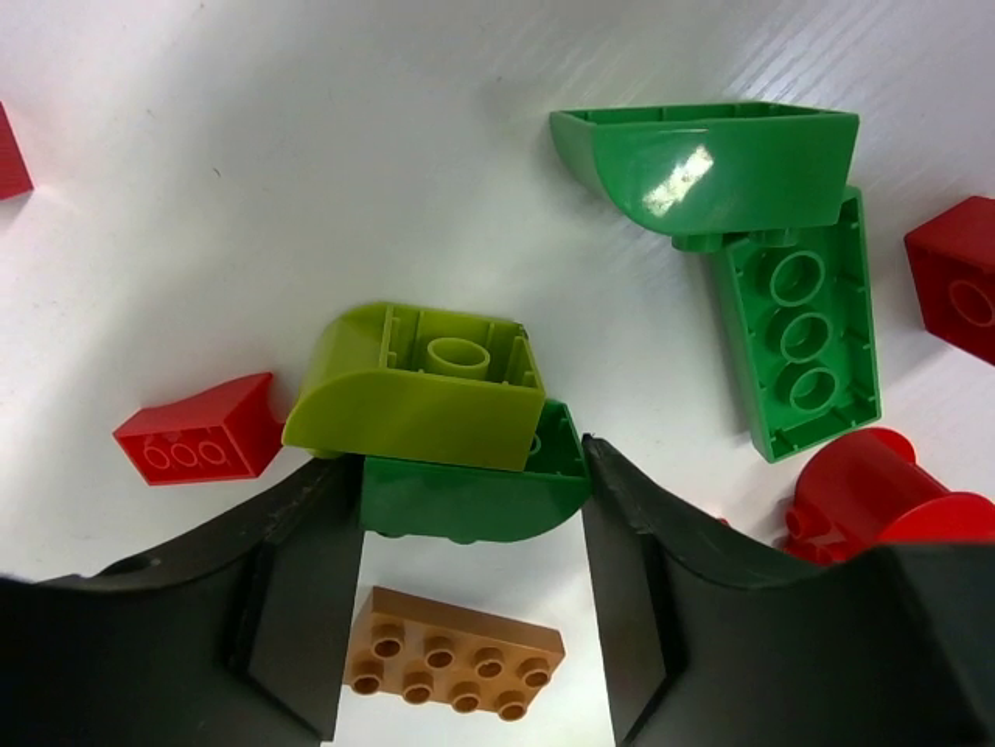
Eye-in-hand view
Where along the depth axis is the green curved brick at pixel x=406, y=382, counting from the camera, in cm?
11.1 centimetres.
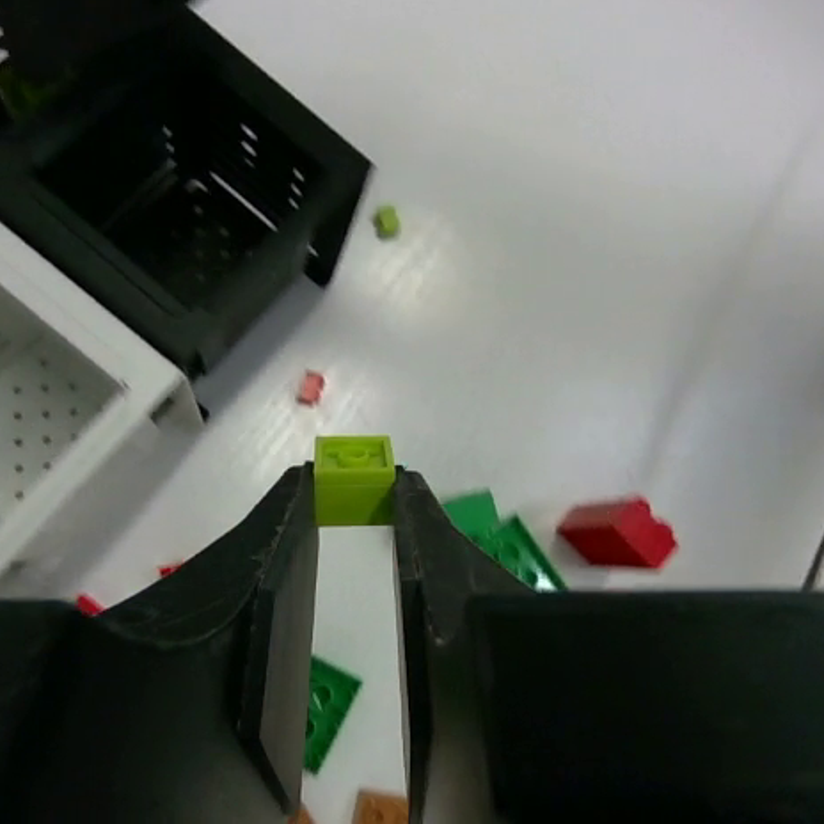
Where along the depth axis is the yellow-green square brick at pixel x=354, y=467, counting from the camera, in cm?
13.8 centimetres.
